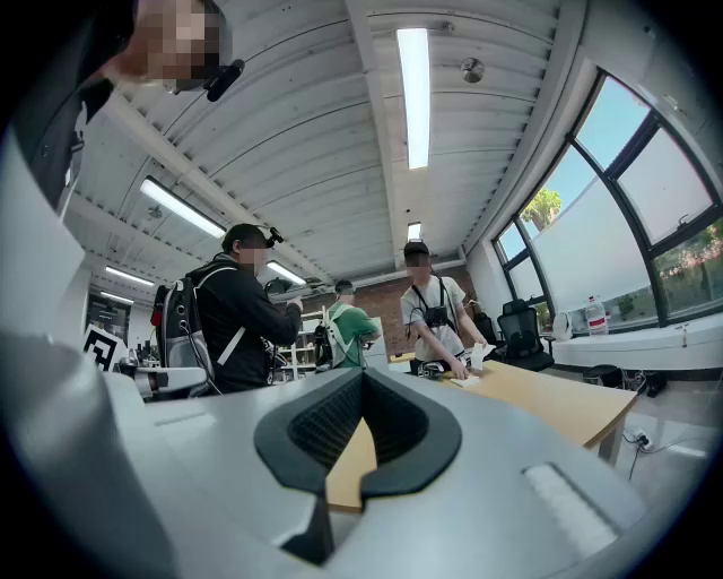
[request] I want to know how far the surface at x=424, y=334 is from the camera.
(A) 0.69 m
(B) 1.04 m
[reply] B
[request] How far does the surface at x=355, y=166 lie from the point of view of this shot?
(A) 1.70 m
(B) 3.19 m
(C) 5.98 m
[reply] A
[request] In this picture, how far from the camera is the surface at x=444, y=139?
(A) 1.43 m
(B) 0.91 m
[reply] A
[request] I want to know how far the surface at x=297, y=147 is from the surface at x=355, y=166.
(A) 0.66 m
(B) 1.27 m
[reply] A
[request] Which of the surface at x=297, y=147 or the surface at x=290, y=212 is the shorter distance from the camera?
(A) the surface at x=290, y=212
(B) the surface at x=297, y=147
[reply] B
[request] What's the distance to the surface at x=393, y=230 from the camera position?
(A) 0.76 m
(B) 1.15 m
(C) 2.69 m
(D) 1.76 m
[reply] C
